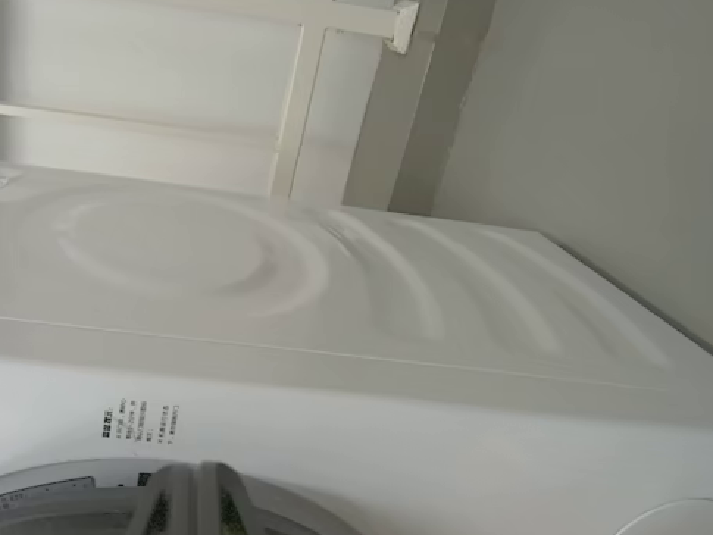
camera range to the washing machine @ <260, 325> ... 578 mm
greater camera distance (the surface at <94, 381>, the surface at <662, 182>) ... The surface at <662, 182>
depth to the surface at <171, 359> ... 487 mm
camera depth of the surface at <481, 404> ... 531 mm
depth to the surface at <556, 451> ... 536 mm
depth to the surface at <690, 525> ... 577 mm
